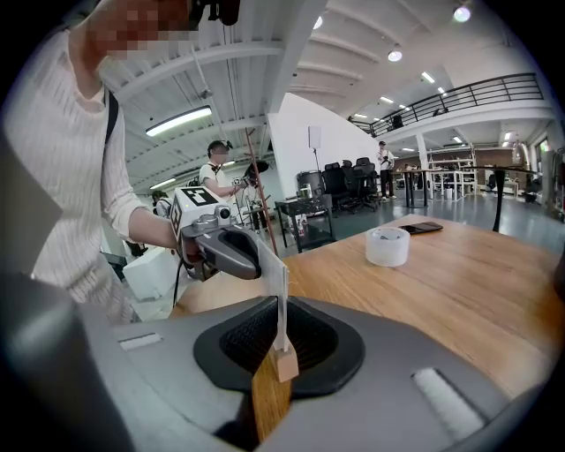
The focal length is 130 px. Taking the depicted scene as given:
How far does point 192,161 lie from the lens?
3768mm

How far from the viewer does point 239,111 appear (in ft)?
7.09

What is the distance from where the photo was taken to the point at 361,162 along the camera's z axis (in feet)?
8.42

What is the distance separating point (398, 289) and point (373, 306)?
6.7 centimetres

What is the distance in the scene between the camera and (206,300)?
27.7 centimetres

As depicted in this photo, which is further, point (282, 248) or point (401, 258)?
point (282, 248)

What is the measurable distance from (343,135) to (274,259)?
422.3 cm

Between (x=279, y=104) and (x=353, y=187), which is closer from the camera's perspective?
(x=279, y=104)

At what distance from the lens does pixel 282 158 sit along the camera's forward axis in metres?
2.54

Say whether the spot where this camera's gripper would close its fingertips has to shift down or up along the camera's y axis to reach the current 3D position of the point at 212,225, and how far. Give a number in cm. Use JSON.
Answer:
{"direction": "up", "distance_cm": 5.8}

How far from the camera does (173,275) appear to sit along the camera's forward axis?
1.90 meters

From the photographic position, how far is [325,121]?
2772mm

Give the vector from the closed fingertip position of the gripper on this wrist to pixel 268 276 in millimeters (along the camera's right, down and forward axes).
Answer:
(-8, -1, 32)

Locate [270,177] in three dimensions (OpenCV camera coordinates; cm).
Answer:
(-44.3, -181.9, 455.4)

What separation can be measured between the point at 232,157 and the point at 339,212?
3.86 meters

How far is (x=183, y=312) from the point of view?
0.783 feet

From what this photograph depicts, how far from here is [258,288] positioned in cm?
29.9

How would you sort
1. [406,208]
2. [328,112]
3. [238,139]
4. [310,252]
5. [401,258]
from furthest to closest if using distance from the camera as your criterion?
[238,139], [328,112], [406,208], [310,252], [401,258]

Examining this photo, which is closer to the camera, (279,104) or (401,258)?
(401,258)

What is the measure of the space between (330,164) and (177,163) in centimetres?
467.4

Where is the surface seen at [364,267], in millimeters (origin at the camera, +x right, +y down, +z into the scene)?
(191, 92, 279)

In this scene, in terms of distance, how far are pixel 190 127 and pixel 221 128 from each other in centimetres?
70.1

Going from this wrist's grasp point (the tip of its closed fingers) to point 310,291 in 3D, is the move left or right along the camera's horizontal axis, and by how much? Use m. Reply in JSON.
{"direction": "right", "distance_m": 0.063}

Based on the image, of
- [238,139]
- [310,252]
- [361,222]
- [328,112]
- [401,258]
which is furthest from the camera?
[238,139]

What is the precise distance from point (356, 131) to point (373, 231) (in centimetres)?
451.2

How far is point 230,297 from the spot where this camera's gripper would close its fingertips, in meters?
0.23

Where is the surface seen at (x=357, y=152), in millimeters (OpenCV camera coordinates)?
(2117, -2194, 3216)
